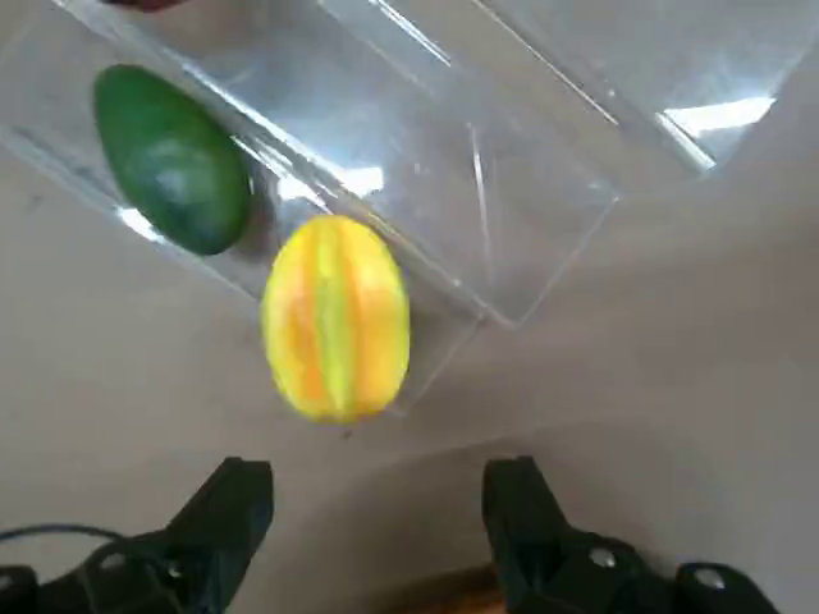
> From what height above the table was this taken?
Approximately 0.317m
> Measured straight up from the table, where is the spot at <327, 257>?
Approximately 0.080m
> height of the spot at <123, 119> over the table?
Approximately 0.080m
